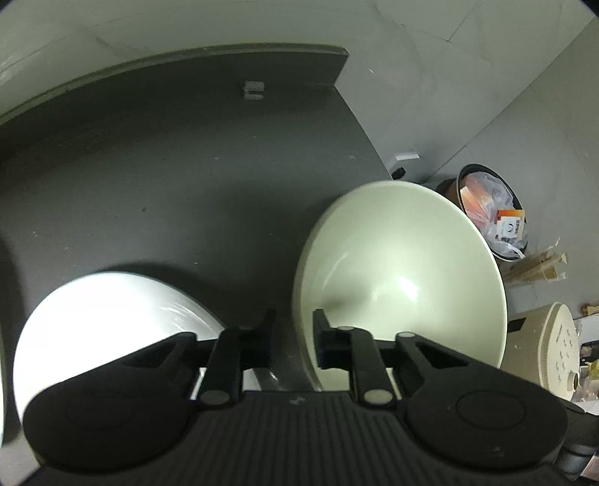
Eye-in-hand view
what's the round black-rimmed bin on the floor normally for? holding trash
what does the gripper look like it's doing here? It seems to be positioned over the dishes, probably to handle one of them.
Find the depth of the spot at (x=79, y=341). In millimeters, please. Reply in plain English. About 127 millimetres from the camera.
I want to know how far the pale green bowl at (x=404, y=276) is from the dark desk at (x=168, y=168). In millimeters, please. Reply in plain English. About 197 millimetres.
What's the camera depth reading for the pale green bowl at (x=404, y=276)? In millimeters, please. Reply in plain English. 192 millimetres.
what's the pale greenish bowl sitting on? a dark grey tabletop
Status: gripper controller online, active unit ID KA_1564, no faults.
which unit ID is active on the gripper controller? The active unit ID is KA_1564.
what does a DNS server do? It translates domain names into IP addresses.
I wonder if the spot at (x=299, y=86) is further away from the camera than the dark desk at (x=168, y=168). Yes.
